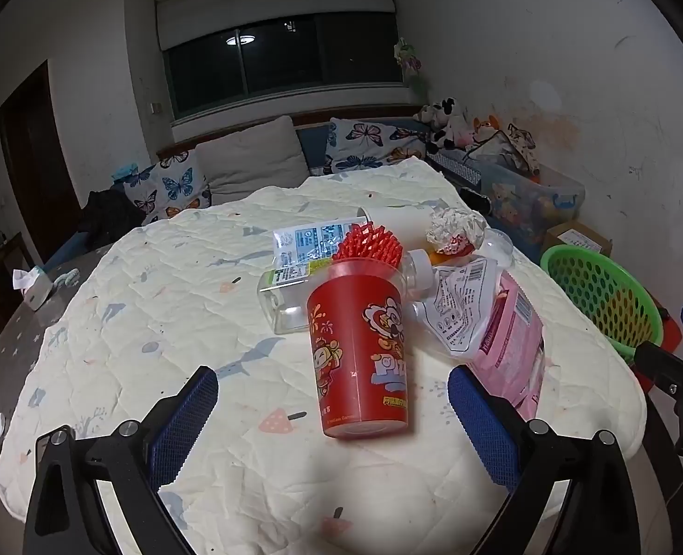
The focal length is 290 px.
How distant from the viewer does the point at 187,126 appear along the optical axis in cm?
191.2

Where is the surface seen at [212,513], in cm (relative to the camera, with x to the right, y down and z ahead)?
(-8.8, 16.2, 13.1)

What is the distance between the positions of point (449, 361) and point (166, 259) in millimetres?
471

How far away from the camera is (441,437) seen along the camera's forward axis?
0.570ft

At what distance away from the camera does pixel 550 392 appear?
183mm

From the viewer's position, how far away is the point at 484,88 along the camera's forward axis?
3.913ft

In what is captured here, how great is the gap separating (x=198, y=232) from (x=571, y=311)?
0.621 metres

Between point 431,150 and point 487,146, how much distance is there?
0.443m

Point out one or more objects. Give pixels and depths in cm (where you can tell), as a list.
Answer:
- red paper cup (359,349): 17.4 cm
- clear pouch (463,297)
- crumpled foil ball (454,230): 27.5 cm
- red foam net (369,248)

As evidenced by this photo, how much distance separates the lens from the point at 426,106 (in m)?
1.563

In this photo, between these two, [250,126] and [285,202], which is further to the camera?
[250,126]

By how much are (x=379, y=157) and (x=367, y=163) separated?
77 millimetres

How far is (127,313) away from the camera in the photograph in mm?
329

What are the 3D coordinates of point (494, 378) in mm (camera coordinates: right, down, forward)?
(103, 66, 163)

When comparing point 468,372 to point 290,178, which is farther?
point 290,178

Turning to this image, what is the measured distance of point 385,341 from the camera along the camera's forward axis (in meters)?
0.181

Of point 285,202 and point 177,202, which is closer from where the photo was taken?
point 285,202

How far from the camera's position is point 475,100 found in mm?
1308
